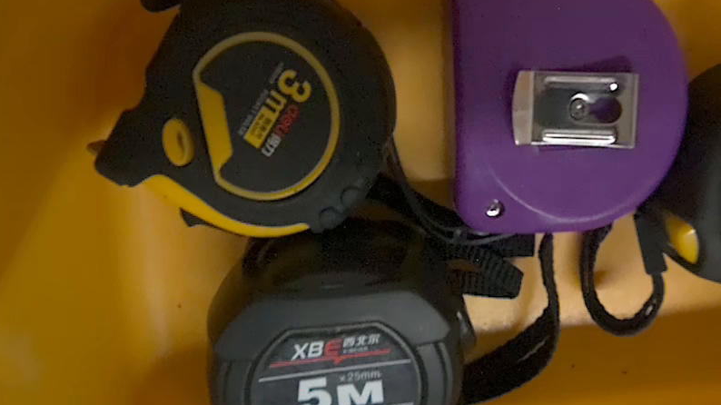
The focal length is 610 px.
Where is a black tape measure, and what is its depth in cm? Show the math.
Location: (254, 135)
Opposite edges: (146, 70), (389, 137)
Size in the image = sqrt((389 - 146)^2 + (137 - 70)^2) = 252 px
True size: about 6.1 cm
Depth = focal length * true size / size in the image = 610 * 6.1 / 252 = 14.8 cm
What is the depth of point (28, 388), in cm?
13.9
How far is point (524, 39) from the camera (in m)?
0.161
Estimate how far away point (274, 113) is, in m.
0.149
